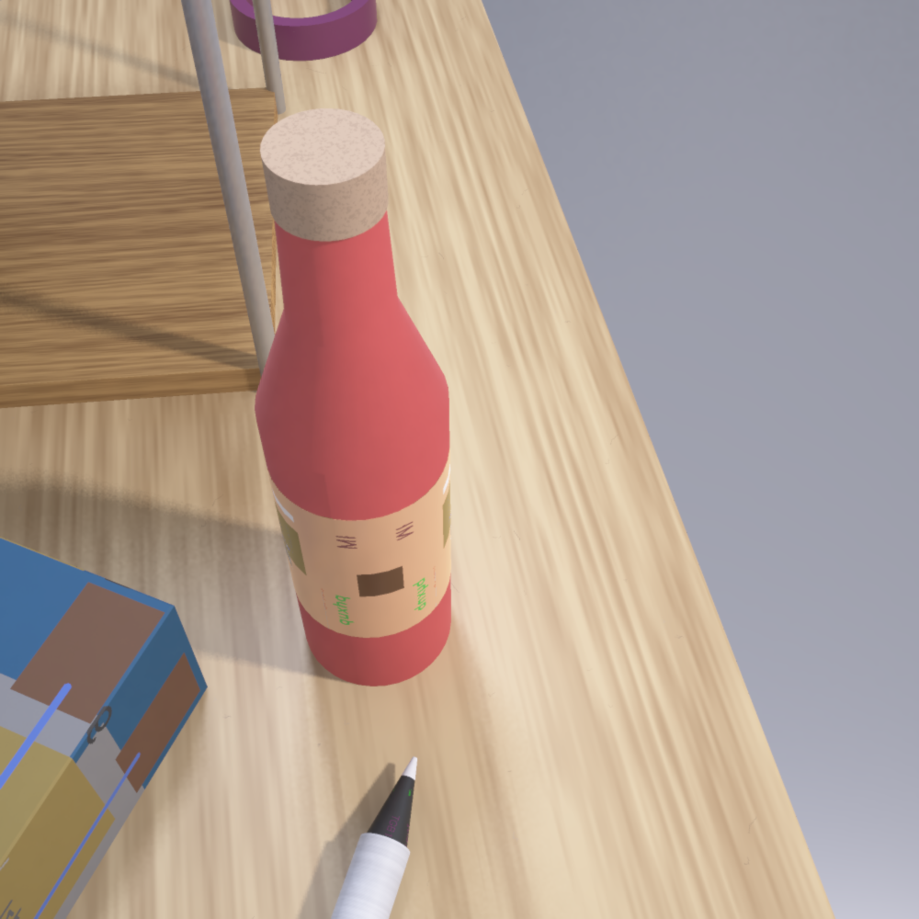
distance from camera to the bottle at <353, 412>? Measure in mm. 305
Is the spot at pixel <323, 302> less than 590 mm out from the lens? Yes.
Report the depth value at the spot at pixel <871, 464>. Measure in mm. 1567
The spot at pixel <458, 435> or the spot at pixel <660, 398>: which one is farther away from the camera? spot at pixel <660, 398>
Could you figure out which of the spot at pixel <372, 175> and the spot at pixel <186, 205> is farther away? spot at pixel <186, 205>
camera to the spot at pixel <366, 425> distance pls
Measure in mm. 308
